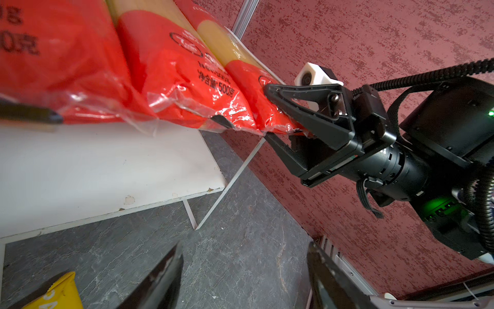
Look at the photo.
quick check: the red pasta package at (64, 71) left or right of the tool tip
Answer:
Horizontally, the red pasta package at (64, 71) is offset from the gripper to the left.
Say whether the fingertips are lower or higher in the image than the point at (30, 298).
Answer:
The fingertips are higher in the image.
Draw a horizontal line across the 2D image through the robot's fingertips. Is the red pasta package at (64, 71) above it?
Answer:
Yes.
